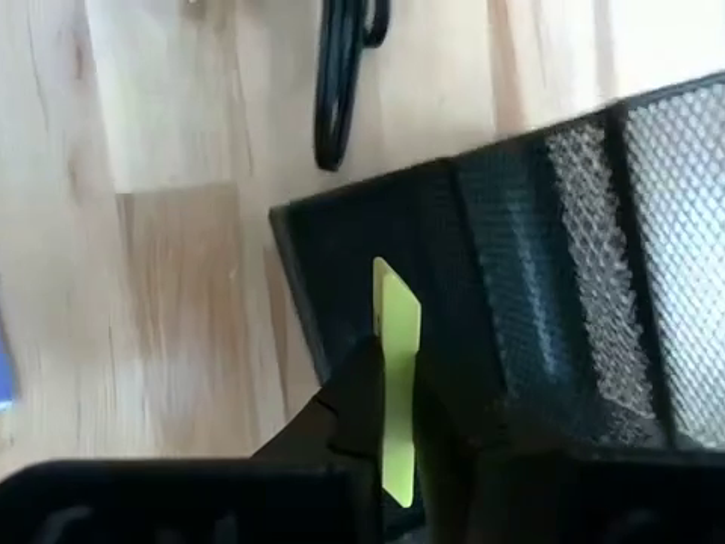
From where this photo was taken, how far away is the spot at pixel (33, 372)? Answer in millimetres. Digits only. 151
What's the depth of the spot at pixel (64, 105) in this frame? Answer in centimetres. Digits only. 14.6
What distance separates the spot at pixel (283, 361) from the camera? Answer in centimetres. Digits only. 17.3
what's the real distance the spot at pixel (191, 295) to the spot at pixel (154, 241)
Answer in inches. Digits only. 0.8
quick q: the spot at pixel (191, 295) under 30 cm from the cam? Yes
